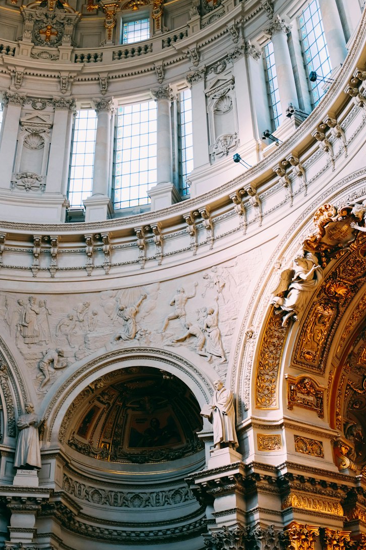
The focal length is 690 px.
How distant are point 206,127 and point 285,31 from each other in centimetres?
407

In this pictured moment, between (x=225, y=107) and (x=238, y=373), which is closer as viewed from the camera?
(x=238, y=373)

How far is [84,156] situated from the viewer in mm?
25977

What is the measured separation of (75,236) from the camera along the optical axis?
74.9 ft

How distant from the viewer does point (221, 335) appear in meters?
19.8

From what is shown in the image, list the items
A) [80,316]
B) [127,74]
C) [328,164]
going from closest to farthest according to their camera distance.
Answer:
[328,164]
[80,316]
[127,74]

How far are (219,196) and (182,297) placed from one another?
322cm

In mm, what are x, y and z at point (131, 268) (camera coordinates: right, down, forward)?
(-1677, -220, 22362)

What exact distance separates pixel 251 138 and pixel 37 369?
32.4 ft

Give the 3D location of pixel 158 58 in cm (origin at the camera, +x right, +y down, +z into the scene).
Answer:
(-95, -830, 2683)

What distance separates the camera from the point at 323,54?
2183cm

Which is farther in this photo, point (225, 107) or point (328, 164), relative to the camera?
point (225, 107)

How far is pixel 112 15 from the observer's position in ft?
95.6

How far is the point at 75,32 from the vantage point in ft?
95.5

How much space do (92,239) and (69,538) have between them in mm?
9235

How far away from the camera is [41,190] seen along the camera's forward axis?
2449 cm

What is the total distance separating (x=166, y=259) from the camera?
2204 centimetres

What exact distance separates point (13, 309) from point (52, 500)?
20.2 feet

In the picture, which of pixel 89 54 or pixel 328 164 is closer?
pixel 328 164

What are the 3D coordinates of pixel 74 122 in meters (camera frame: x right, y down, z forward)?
(-4.20, -5.90, 26.84)

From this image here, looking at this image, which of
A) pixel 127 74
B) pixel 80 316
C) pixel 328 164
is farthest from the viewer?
pixel 127 74

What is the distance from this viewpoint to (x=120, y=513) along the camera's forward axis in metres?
21.1

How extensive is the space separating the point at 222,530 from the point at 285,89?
1353cm
